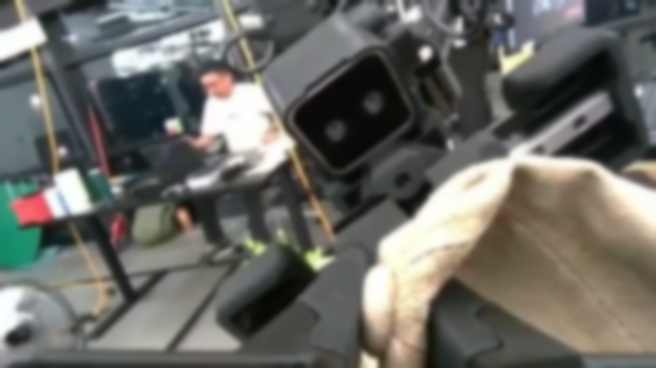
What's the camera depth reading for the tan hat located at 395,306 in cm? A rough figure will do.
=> 8 cm
